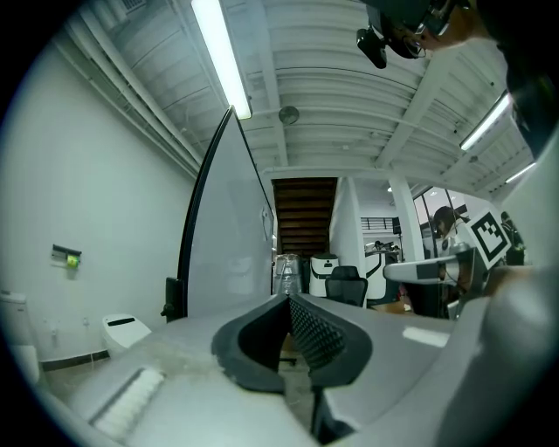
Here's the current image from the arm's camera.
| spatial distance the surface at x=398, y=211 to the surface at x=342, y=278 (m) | 1.55 |
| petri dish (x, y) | Not in this picture. |
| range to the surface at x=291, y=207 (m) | 2.75 |
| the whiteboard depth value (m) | 0.42 |
